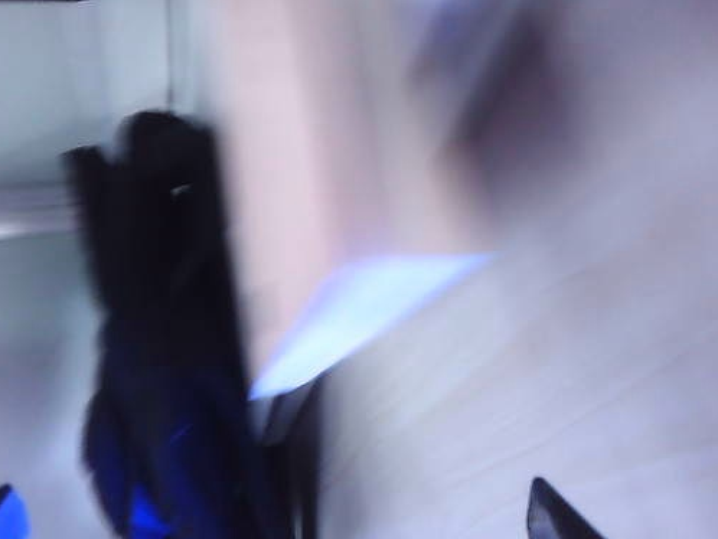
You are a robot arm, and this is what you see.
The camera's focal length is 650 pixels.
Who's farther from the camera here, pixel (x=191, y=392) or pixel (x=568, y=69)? For pixel (x=191, y=392) versus pixel (x=568, y=69), the deeper object is pixel (x=191, y=392).
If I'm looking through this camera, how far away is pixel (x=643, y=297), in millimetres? Pixel (x=643, y=297) lies at roughly 151 mm from the camera.
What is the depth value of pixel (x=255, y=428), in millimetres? The z-distance from the camera to pixel (x=255, y=428) is 391 mm.
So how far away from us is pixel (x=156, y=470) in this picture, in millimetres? The image puts pixel (x=156, y=470) at a depth of 387 mm.
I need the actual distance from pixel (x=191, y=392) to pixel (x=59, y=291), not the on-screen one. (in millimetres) A string stretched from pixel (x=191, y=392) to pixel (x=59, y=291) would measure 567 mm.
